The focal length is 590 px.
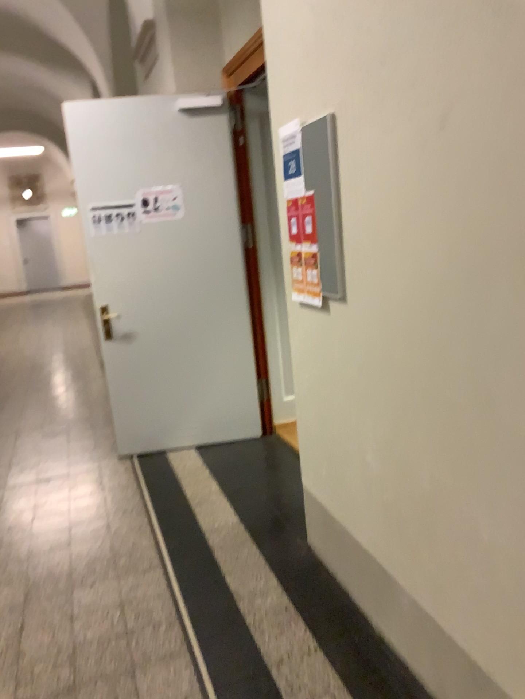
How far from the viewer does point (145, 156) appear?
3752 millimetres

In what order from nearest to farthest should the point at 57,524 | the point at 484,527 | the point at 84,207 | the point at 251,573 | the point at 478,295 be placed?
the point at 478,295, the point at 484,527, the point at 251,573, the point at 57,524, the point at 84,207

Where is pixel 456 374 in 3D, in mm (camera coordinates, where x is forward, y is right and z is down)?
(1478, 493, 82)

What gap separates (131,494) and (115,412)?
2.63 feet

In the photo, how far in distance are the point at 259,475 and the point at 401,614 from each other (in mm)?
1650

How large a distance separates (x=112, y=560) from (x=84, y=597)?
0.28m

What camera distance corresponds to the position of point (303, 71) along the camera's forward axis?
81.1 inches

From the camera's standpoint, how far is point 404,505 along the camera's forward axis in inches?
73.0

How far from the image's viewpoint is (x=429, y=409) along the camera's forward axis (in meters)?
1.63

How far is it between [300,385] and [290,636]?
1.02 m

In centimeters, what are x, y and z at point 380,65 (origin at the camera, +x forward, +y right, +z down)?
(160, 32, -75)

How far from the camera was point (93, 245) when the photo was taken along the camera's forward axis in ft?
12.6

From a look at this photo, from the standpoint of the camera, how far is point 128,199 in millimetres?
3787

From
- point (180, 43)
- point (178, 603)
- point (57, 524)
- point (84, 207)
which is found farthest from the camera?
point (180, 43)

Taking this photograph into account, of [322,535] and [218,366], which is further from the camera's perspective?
[218,366]

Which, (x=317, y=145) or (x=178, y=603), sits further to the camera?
(x=178, y=603)

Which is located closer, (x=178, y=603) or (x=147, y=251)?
(x=178, y=603)

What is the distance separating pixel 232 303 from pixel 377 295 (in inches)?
89.3

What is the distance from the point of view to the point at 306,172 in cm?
216

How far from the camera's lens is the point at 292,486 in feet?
10.8

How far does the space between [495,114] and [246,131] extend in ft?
9.50

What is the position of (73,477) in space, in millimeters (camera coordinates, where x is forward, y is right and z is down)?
(3715, -1189, 864)

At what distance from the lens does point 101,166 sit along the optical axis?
3.73m
